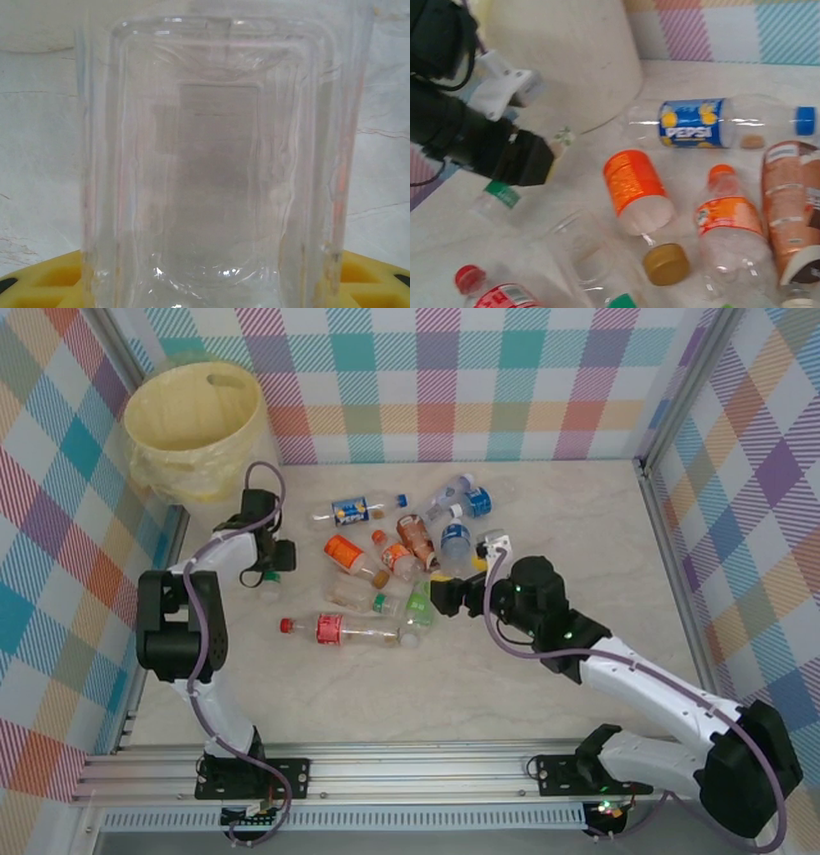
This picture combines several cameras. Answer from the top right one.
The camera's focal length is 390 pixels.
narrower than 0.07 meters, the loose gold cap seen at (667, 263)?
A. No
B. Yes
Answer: B. Yes
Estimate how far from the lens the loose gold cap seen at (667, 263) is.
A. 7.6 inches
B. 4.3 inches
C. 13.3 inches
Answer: C. 13.3 inches
